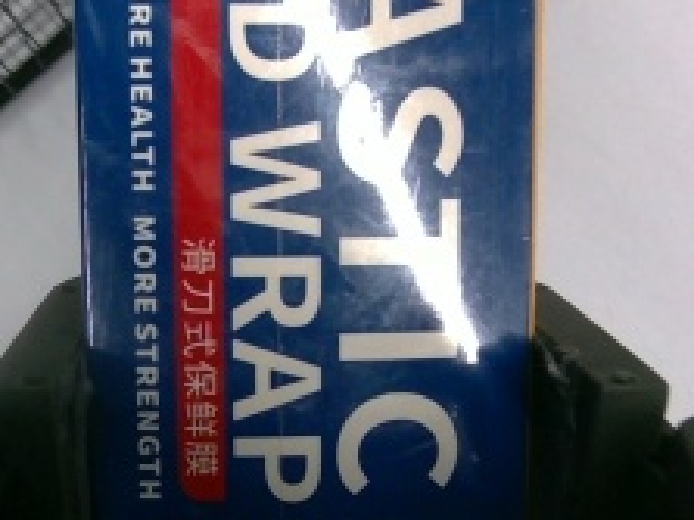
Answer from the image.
Q1. If I'm looking through this camera, how far away is the surface at column 126, row 213 in centimetres? Roughly is fine.
A1. 6cm

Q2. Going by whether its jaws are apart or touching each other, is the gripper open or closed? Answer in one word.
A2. Open

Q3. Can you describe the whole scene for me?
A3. A glossy blue box with large white lettering, including the word WRAP, and a red strip with Chinese characters fills the middle of the view. Dark gripper jaws are on either side of it near the bottom. The surface behind is pale, and part of a black wire grid shows in the top left corner.

Q4. Depth to the box at column 331, row 300, please. (Unit: centimetres) Roughly is fine.
A4. 7cm

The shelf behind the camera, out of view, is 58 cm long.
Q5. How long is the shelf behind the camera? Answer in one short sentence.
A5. The shelf is 58 cm long.

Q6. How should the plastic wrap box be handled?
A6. Grip it gently by its sides so the carton isn't crushed.

